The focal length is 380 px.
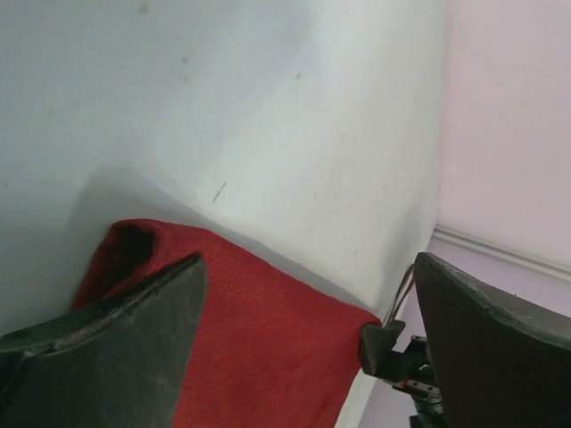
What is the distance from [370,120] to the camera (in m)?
0.28

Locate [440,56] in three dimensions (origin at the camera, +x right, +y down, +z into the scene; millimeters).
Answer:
(166, -169, 400)

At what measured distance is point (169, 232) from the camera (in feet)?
0.42

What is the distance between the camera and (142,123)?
0.370ft

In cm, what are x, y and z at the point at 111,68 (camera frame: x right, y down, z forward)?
(-4.4, -3.7, 10.0)

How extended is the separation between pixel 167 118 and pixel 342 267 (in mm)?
238

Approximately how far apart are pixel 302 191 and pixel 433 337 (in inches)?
4.46

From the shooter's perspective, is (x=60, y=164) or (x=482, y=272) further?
(x=482, y=272)

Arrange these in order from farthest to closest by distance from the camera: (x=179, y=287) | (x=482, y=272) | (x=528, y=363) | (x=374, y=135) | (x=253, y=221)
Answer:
1. (x=482, y=272)
2. (x=374, y=135)
3. (x=253, y=221)
4. (x=179, y=287)
5. (x=528, y=363)

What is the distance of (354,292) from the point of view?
402 millimetres

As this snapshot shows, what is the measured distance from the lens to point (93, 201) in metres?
0.11

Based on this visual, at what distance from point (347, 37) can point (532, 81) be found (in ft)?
0.96

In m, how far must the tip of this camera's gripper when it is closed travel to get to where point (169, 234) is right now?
0.05

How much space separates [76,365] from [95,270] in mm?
42

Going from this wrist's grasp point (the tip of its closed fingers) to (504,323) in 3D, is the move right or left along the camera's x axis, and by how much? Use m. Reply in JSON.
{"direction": "right", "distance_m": 0.040}

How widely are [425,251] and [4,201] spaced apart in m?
0.86

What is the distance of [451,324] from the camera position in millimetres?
108

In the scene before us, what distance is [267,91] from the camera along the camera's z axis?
0.16 meters

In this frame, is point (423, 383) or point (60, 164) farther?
point (423, 383)

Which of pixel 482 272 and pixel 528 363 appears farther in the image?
pixel 482 272

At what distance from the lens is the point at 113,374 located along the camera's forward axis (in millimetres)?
89

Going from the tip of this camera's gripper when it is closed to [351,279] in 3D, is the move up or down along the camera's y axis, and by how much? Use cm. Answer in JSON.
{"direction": "down", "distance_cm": 4.6}

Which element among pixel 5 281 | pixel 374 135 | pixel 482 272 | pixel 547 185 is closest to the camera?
pixel 5 281

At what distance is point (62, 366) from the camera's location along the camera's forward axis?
0.07m

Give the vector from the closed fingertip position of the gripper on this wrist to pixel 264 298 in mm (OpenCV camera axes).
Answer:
(-18, 26, 56)

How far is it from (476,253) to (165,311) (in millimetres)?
914

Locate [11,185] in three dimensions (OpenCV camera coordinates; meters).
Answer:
(-0.061, -0.006, 0.088)
